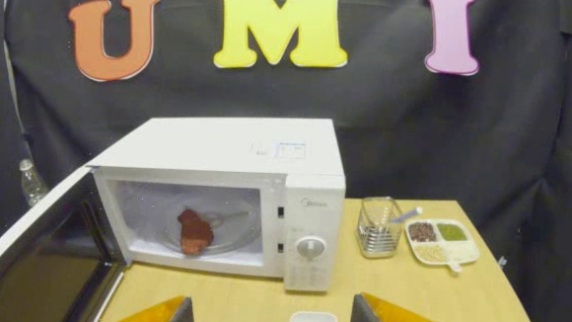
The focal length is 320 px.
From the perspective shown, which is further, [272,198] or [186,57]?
[186,57]

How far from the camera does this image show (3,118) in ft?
1.98

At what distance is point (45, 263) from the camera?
0.33m

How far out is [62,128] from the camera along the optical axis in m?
0.89

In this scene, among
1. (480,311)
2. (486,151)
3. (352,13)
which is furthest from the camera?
(486,151)

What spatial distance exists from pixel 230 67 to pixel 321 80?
0.25 m

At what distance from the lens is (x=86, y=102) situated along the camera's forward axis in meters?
0.85

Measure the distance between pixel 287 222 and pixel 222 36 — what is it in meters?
0.63

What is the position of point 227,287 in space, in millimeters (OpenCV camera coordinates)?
(-103, 258, 519)

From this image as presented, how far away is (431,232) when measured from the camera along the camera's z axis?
666mm

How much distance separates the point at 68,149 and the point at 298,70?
32.73 inches

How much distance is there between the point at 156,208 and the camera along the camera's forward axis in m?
0.65

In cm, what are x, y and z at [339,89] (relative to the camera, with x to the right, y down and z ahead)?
(14.6, -21.9, 82.6)

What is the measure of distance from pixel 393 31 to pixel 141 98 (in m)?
0.75

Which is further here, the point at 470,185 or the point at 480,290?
the point at 470,185

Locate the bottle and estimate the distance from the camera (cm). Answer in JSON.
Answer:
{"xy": [30, 183], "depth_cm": 53.7}

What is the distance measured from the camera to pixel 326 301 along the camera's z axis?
0.50 meters

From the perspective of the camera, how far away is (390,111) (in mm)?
824
